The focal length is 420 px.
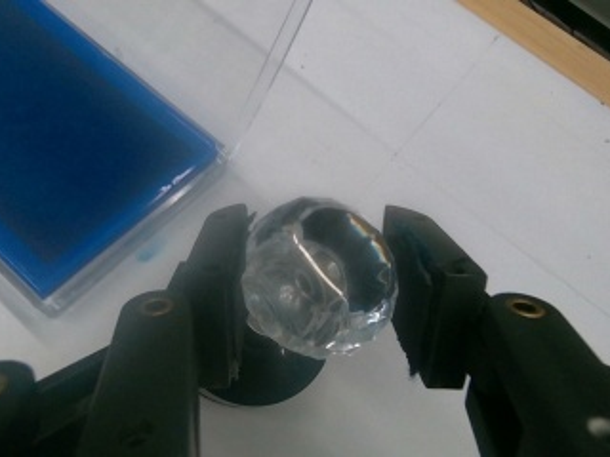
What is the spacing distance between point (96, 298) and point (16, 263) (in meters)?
0.027

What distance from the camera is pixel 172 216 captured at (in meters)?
0.161

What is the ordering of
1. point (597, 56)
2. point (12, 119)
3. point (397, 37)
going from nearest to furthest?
point (12, 119) < point (397, 37) < point (597, 56)

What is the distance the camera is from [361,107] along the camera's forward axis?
0.218 meters

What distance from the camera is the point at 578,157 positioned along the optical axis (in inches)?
9.71

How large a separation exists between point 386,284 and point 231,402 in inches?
3.01

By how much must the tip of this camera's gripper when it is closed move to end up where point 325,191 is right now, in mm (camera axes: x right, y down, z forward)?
(6, -23, 74)

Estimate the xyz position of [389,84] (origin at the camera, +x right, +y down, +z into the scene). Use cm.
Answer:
(4.7, -8.0, 23.2)

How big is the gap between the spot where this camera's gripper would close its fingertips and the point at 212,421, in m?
0.067

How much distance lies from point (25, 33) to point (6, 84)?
0.029m

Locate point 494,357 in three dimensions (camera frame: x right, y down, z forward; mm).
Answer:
(29, 20, 66)

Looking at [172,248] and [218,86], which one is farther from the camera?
[218,86]

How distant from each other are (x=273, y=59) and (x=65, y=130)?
0.368 feet

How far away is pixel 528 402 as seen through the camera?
55mm

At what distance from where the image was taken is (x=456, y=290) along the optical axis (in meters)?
0.076

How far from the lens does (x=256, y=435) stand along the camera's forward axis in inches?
5.27

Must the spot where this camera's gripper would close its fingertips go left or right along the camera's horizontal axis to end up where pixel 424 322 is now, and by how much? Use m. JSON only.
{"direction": "right", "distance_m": 0.021}

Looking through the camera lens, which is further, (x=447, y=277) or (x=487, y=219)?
(x=487, y=219)

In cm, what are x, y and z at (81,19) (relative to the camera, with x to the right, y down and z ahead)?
(-10.9, -10.1, 19.4)

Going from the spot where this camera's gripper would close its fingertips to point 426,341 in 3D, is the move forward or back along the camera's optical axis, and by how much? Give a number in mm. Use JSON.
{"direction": "back", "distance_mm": 31}

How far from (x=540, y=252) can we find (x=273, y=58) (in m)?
0.165

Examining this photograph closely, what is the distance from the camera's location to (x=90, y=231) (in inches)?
5.29

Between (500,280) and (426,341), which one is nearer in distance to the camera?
(426,341)

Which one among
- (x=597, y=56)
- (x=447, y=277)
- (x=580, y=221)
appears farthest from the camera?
(x=597, y=56)

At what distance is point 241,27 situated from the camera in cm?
22.2

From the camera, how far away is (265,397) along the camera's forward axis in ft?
0.450

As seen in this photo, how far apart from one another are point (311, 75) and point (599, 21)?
5.131ft
